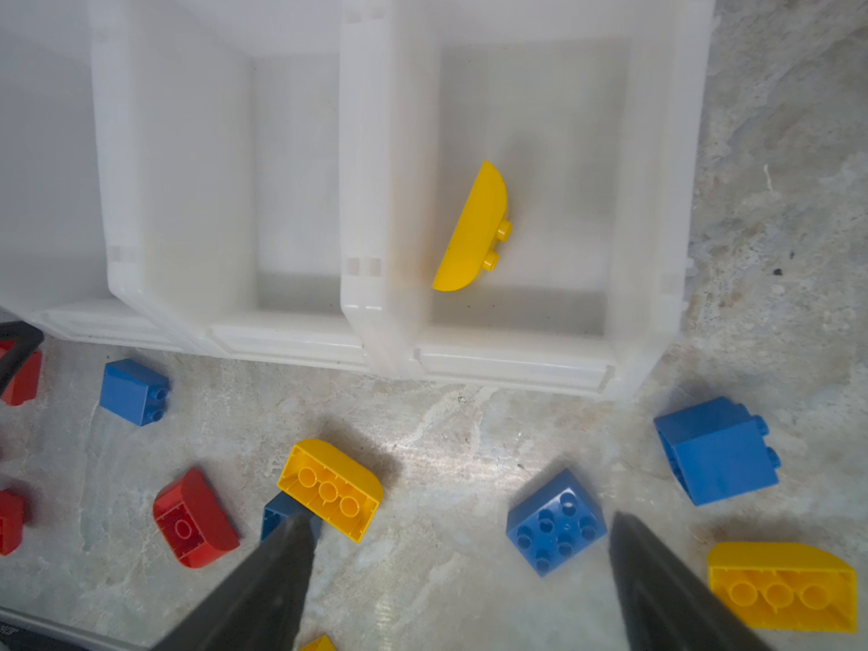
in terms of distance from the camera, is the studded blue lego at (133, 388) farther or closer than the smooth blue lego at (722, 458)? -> farther
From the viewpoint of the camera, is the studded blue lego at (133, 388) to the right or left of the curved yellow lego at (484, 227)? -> left
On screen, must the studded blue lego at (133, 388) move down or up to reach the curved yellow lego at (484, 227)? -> up
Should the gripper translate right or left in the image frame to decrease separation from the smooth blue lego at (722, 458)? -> right
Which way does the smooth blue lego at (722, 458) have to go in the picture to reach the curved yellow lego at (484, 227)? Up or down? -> up
